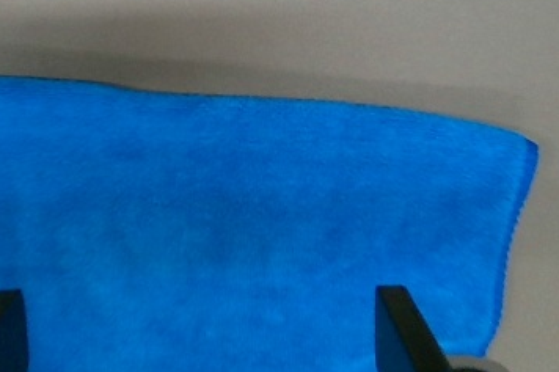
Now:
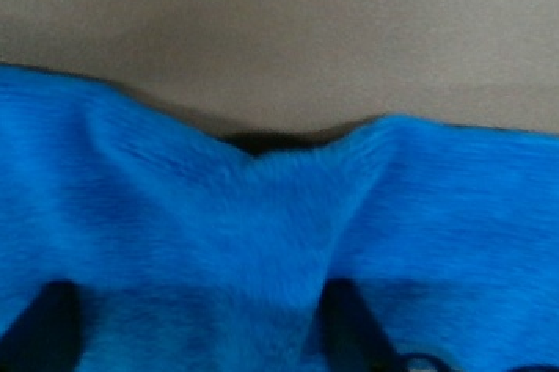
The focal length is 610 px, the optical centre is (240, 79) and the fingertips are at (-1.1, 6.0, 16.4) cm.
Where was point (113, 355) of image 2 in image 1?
[134, 239]
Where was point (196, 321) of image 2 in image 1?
[179, 216]
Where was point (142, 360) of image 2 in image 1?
[150, 241]
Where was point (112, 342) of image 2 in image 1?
[133, 231]
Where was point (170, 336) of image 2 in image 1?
[165, 225]
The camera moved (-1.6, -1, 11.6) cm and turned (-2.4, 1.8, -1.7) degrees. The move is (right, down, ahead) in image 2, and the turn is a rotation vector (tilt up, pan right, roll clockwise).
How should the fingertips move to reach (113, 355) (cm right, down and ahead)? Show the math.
Same point in image 1: (134, 239)
Lens distortion: small
With the camera's turn undone = (134, 239) rotated by (2.4, -1.8, 1.7) degrees = (111, 209)
Disparity in y = 209 - 355 = -146 px
Pixels from centre = 209 - 79 = 130 px
Depth = (focal length * move down - pixels from centre * move ahead) / disparity = (610 * (-1) - 130 * 11.6) / (-146) = (-610 - 1508) / (-146) = -2118 / (-146) = 14.5 cm
Right of the camera = (x - centre x) * depth / focal length = (113 - 240) * 14.5 / 610 = -3.0 cm
Down from the camera = (y - centre y) * depth / focal length = (355 - 79) * 14.5 / 610 = 6.6 cm
From the fingertips = (right, down, depth) - fingertips = (-3.0, 6.6, 14.5) - (-1.1, 6.0, 16.4) = (-1.9, 0.6, -1.9) cm
Is that point where the fingertips would close? yes
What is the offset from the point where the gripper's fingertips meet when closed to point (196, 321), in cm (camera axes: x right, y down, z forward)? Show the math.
Same point in image 1: (179, 216)
Lens distortion: small
With the camera's turn undone = (179, 216) rotated by (2.4, -1.8, 1.7) degrees = (157, 188)
Disparity in y = 188 - 321 = -133 px
Pixels from centre = 188 - 79 = 109 px
Depth = (focal length * move down - pixels from centre * move ahead) / disparity = (610 * (-1) - 109 * 11.6) / (-133) = (-610 - 1264.4) / (-133) = -1874.4 / (-133) = 14.1 cm
Right of the camera = (x - centre x) * depth / focal length = (196 - 240) * 14.1 / 610 = -1.0 cm
Down from the camera = (y - centre y) * depth / focal length = (321 - 79) * 14.1 / 610 = 5.6 cm
From the fingertips = (right, down, depth) - fingertips = (-1.0, 5.6, 14.1) - (-1.1, 6.0, 16.4) = (0.1, -0.4, -2.3) cm
Is that point where the fingertips would close? yes
